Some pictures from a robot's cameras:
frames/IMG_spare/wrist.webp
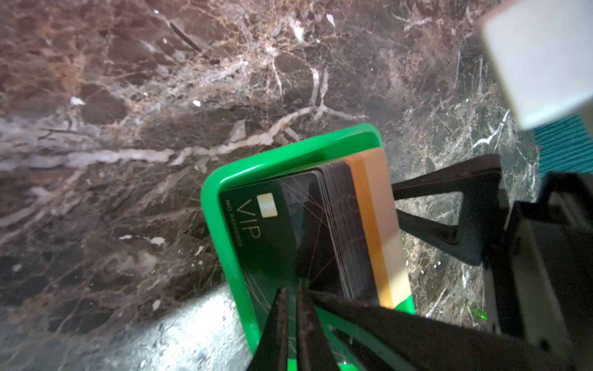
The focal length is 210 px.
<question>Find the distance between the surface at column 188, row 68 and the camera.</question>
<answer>Close to 0.106 metres.</answer>
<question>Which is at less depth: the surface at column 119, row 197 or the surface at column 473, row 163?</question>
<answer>Pretty sure it's the surface at column 119, row 197.</answer>
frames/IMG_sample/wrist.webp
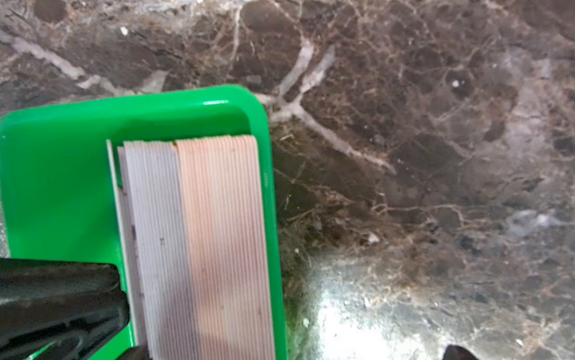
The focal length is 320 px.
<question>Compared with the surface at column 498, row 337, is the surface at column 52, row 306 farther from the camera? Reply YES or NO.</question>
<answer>NO</answer>
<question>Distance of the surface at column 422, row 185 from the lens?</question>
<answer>It's 0.123 metres away.</answer>
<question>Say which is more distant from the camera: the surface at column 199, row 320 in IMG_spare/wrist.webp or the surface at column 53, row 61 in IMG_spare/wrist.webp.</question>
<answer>The surface at column 199, row 320 in IMG_spare/wrist.webp, by depth.</answer>
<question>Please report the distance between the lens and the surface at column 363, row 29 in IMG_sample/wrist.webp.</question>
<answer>The surface at column 363, row 29 in IMG_sample/wrist.webp sits about 0.121 metres away.</answer>
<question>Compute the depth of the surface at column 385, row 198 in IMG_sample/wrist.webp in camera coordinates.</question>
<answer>Around 0.126 metres.</answer>
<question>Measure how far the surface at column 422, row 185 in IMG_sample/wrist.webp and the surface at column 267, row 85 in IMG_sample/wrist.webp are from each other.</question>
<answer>~0.071 metres</answer>
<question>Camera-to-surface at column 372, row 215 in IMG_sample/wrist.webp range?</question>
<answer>The depth is 0.128 metres.</answer>
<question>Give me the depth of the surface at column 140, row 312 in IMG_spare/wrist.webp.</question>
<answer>The surface at column 140, row 312 in IMG_spare/wrist.webp sits about 0.099 metres away.</answer>
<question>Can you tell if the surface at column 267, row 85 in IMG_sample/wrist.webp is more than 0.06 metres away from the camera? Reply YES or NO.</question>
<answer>YES</answer>
